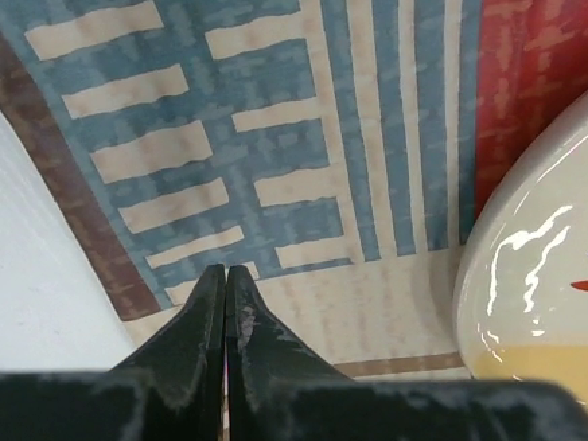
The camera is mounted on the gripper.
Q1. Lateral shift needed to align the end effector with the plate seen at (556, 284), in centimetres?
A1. right 11.3

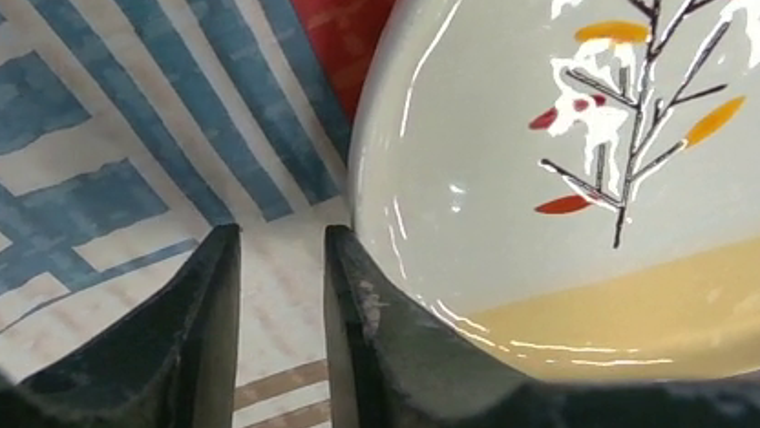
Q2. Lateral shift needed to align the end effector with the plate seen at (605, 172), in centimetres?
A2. right 7.0

